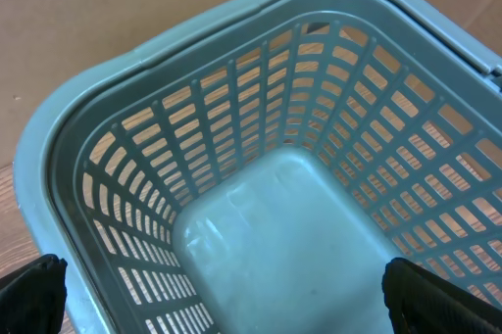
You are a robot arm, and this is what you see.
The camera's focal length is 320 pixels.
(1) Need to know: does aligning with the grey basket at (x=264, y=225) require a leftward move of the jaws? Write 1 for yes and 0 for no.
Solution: 0
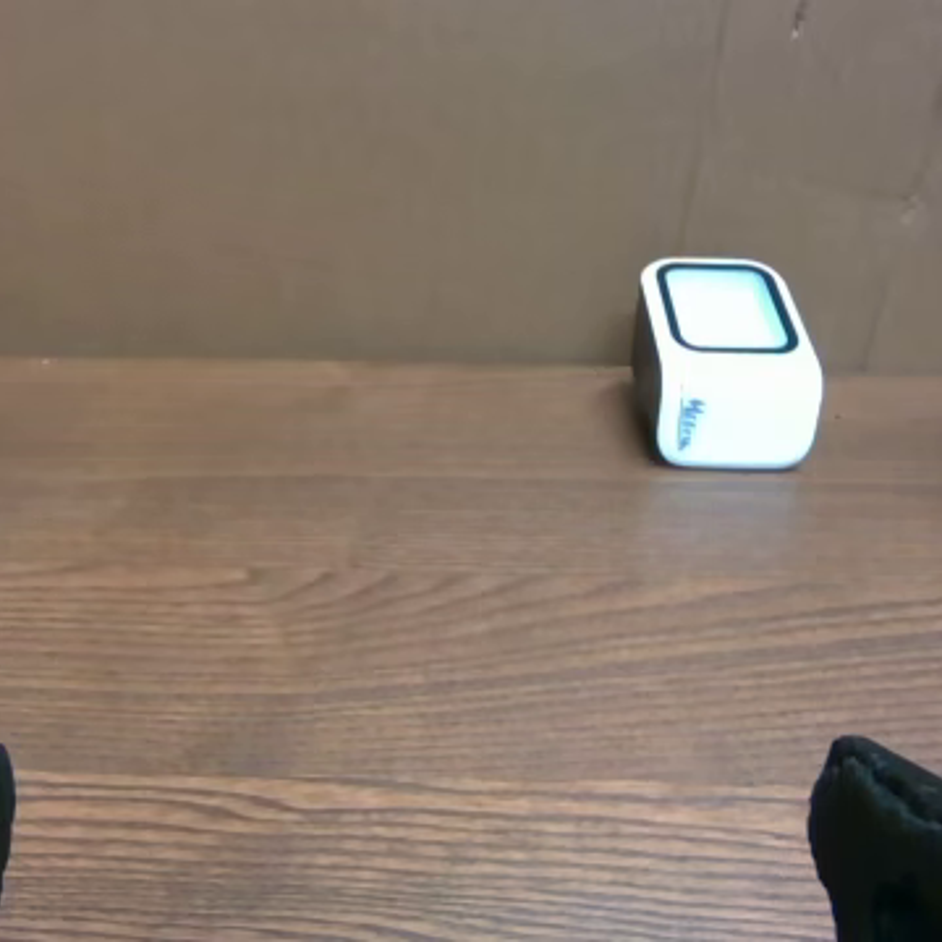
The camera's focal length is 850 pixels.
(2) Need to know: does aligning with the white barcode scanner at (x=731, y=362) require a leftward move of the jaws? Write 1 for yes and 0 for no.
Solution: 0
